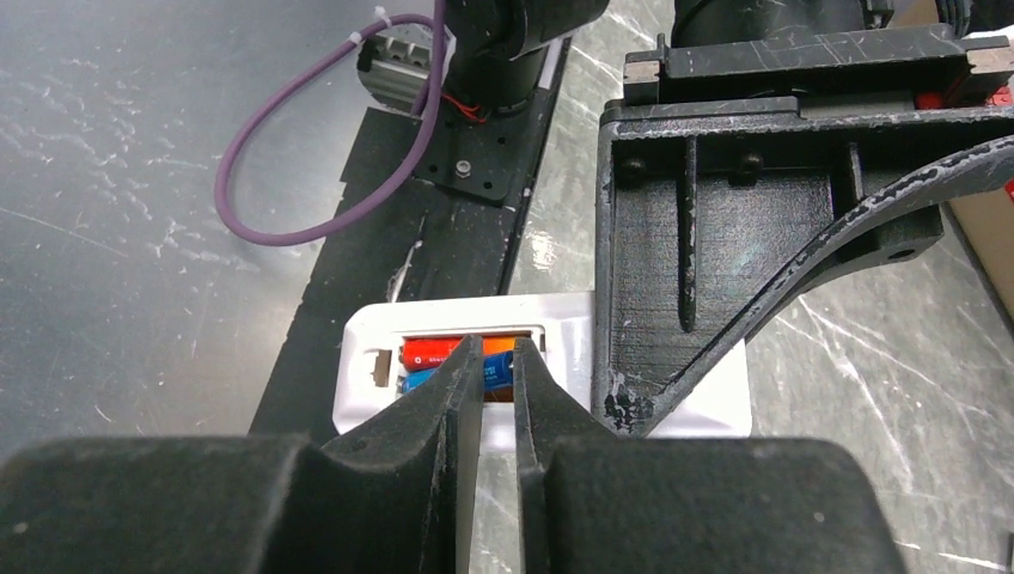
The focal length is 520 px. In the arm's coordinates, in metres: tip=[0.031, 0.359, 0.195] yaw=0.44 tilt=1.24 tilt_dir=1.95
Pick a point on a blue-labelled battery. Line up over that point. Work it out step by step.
Blue-labelled battery: at (498, 376)
Where the gripper would land: (494, 352)
Error right in the image ≈ 0.001 m
Error up in the image ≈ -0.006 m
Image right, in the arm's axes = (cos(yaw), sin(yaw)) = (cos(0.44), sin(0.44)) = (0.905, 0.426)
Image up, in the arm's axes = (-sin(yaw), cos(yaw)) = (-0.426, 0.905)
Move = error right × image right + error up × image up = 0.001 × (0.905, 0.426) + (-0.006) × (-0.426, 0.905) = (0.003, -0.005) m
Target = tip + move = (0.031, 0.359) + (0.003, -0.005) = (0.034, 0.354) m
Distance to move = √(0.003² + (-0.005)²) = 0.006 m
Lined up to begin with (within 0.02 m)? 0.006 < 0.02, so yes
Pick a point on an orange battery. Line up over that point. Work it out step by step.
Orange battery: at (423, 352)
Where the gripper would land: (494, 352)
Error right in the image ≈ -0.021 m
Error up in the image ≈ 0.003 m
Image right, in the arm's axes = (cos(yaw), sin(yaw)) = (cos(0.44), sin(0.44)) = (0.905, 0.426)
Image up, in the arm's axes = (-sin(yaw), cos(yaw)) = (-0.426, 0.905)
Move = error right × image right + error up × image up = -0.021 × (0.905, 0.426) + 0.003 × (-0.426, 0.905) = (-0.020, -0.006) m
Target = tip + move = (0.031, 0.359) + (-0.020, -0.006) = (0.011, 0.353) m
Distance to move = √((-0.020)² + (-0.006)²) = 0.021 m
Lined up to begin with (within 0.02 m)? 0.021 ≥ 0.02, so no
